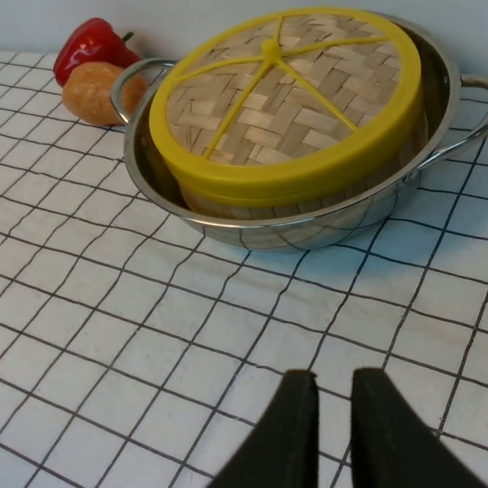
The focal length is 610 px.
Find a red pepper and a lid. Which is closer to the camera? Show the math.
Red pepper: at (95, 45), depth: about 67.6 cm
Lid: at (287, 104), depth: about 45.2 cm
Compare the depths: 45.2 < 67.6
Answer: lid
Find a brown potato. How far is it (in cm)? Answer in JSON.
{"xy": [85, 89], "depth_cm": 63.6}
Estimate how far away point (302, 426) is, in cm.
9.3
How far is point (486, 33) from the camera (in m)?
0.552
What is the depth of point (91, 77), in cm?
64.0
